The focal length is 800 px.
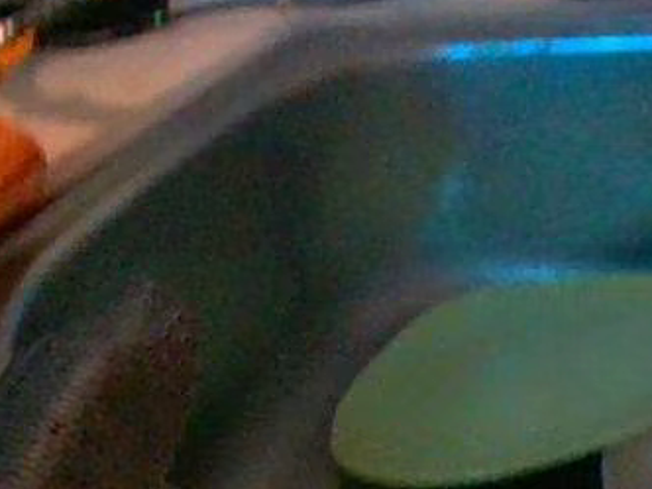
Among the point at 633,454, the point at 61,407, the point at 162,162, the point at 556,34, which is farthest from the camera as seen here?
the point at 556,34

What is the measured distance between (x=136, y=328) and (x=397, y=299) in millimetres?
437

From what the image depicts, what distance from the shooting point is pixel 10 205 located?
0.348m

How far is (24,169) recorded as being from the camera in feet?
1.212

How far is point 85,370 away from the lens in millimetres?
80

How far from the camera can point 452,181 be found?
1.651 feet

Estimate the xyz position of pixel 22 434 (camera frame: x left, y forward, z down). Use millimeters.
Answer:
(26, 70, 16)

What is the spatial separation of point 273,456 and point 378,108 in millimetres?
215

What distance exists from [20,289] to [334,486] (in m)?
0.191

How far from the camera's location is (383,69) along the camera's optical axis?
0.483 meters

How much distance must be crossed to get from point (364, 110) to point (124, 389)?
1.365ft

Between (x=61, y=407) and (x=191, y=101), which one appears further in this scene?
(x=191, y=101)

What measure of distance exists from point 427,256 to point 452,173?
0.193 ft

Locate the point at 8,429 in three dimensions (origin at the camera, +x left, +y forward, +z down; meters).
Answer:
(0.028, 0.071, 0.016)

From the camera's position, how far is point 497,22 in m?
0.495

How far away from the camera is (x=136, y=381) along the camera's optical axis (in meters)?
0.086

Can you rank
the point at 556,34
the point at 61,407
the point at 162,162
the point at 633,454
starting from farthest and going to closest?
the point at 556,34 → the point at 162,162 → the point at 633,454 → the point at 61,407

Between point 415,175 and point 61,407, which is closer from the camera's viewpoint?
point 61,407

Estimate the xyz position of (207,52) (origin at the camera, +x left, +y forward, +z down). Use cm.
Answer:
(7.9, 54.3, -13.0)

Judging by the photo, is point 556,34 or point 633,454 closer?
point 633,454

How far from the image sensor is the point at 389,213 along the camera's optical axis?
1.670ft

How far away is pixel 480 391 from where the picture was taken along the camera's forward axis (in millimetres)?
436
